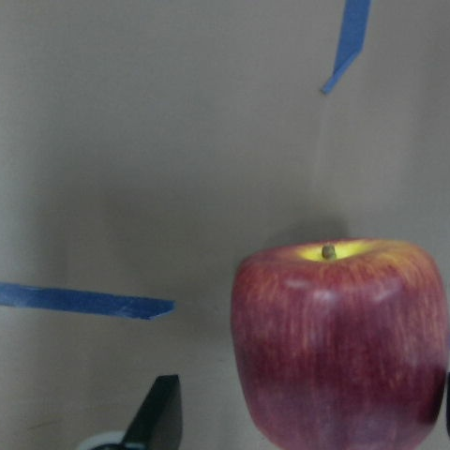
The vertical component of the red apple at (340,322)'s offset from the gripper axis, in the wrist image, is 31mm up.
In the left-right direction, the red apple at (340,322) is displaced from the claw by 7mm right.
